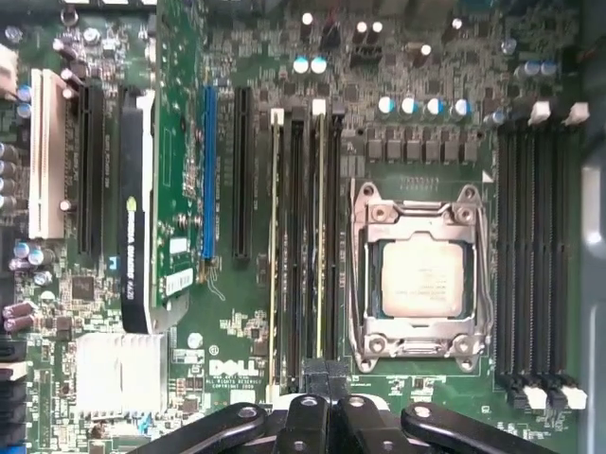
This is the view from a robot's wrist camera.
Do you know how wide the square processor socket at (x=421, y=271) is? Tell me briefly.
The square processor socket at (x=421, y=271): about 4.4 cm.
